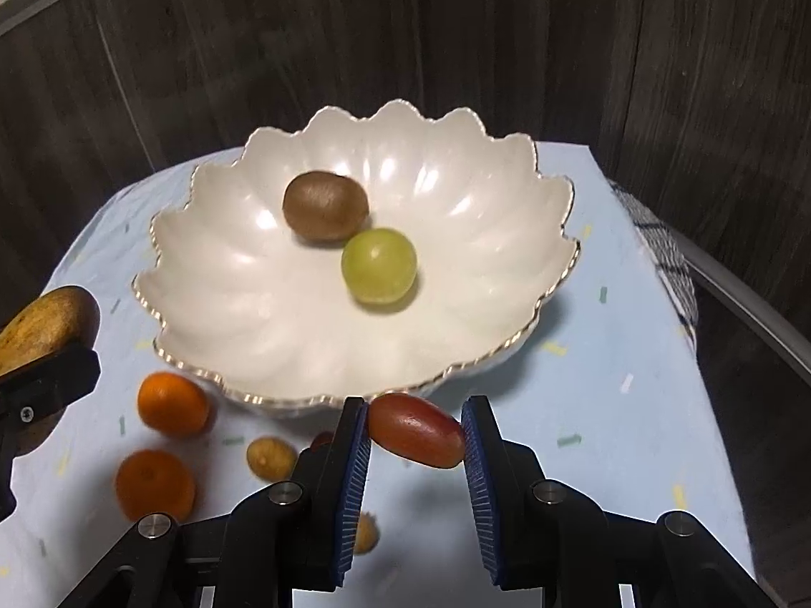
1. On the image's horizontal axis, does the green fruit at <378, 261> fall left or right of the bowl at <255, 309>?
right
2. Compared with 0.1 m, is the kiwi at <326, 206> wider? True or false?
False.
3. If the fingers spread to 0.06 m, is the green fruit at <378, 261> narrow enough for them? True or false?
True.
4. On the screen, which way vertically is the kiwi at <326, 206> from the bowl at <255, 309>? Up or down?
up
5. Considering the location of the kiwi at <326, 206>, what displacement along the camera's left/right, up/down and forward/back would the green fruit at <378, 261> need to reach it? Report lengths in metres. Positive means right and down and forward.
-0.040, -0.042, 0.042
